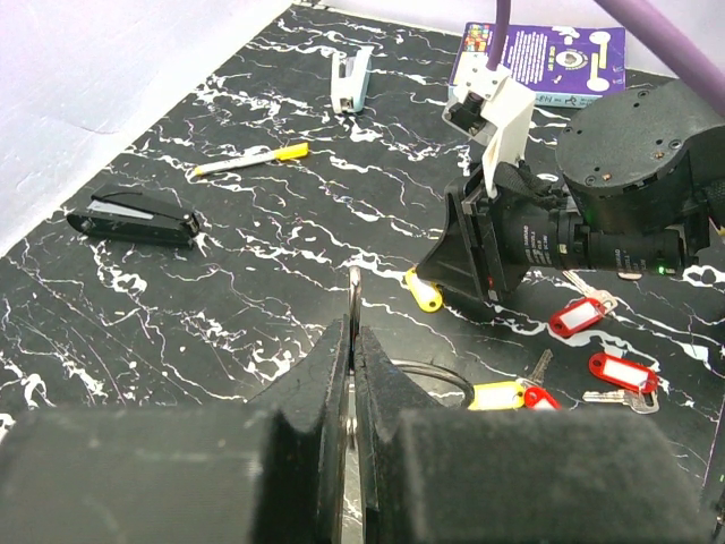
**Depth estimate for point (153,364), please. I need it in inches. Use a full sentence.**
From the viewpoint of this photo, point (153,364) is 16.2 in away.

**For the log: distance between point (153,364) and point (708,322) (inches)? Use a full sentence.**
Point (708,322) lies at a distance from point (153,364) of about 19.1 in.

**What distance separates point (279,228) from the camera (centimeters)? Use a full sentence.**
In this image, the depth of point (279,228) is roughly 48.0 cm.

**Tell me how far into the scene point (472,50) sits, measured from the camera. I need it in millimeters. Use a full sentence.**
Point (472,50) sits 574 mm from the camera.

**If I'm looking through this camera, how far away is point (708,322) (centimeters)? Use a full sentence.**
The depth of point (708,322) is 36.2 cm.

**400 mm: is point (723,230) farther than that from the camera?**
no

